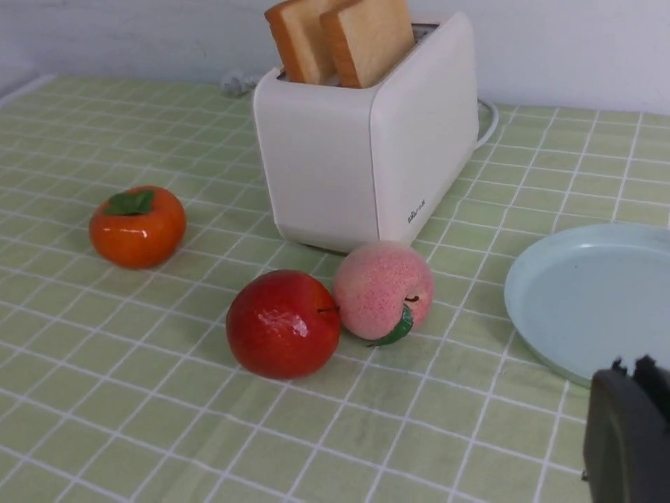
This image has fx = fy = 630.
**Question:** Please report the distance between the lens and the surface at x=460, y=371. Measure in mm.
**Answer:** The surface at x=460, y=371 sits about 463 mm away.

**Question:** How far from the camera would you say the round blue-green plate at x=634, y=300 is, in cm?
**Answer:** 48.7 cm or so.

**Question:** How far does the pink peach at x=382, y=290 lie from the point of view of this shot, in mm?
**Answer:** It's 456 mm away.

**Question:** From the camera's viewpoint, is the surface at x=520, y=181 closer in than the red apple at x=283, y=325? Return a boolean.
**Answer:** false

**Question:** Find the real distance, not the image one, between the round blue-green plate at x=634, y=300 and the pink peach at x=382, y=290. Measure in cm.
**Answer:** 20.6 cm or so.

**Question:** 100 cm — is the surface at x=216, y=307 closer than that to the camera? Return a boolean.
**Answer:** true

